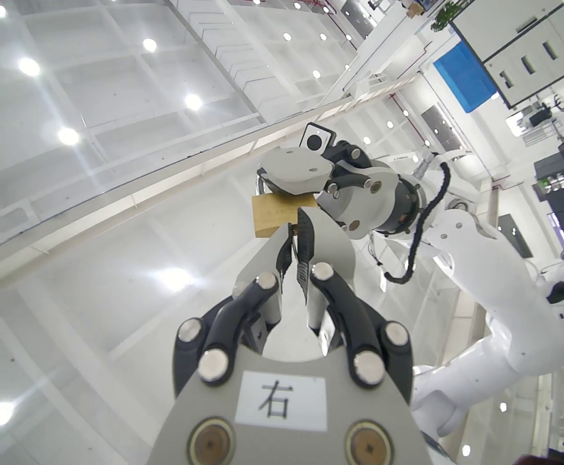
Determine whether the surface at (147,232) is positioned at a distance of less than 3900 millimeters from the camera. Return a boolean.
true

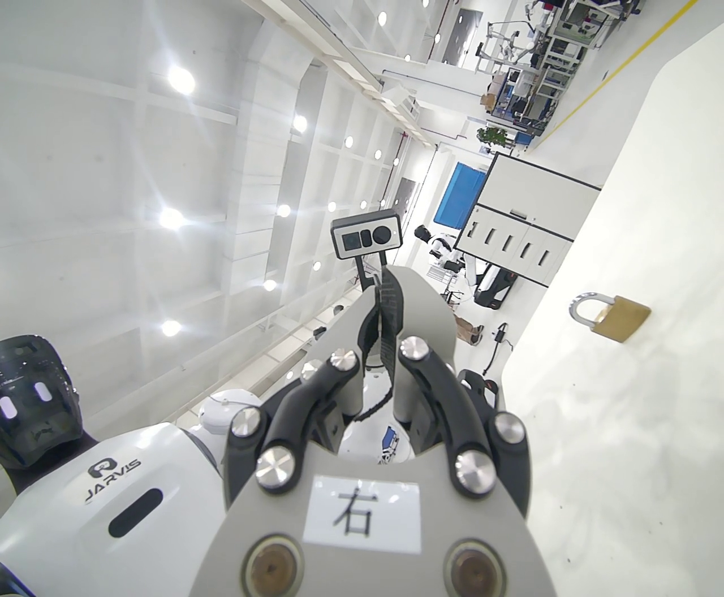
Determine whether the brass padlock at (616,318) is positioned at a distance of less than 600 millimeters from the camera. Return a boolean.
true

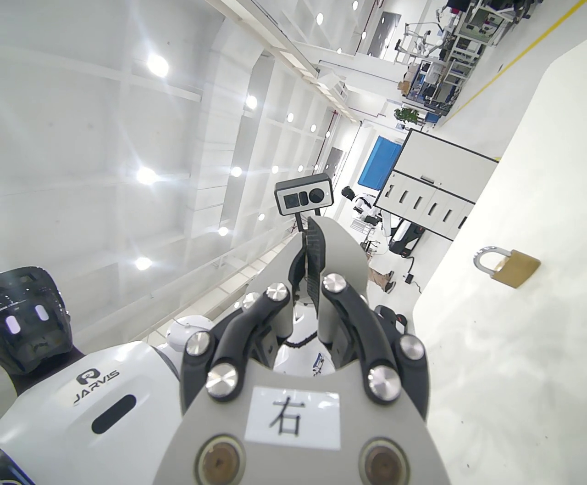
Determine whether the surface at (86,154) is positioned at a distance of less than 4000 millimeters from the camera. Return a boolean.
true

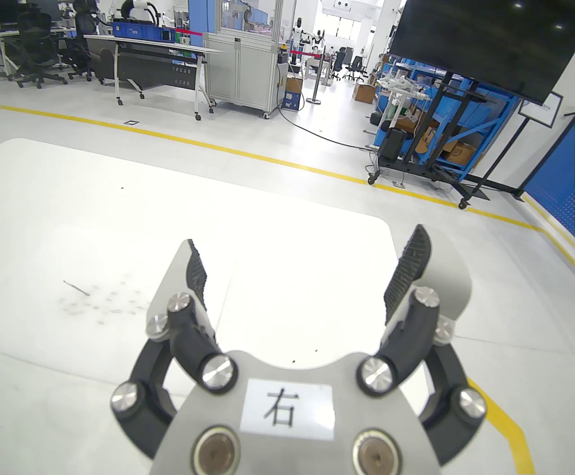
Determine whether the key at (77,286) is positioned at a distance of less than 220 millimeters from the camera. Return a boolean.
false

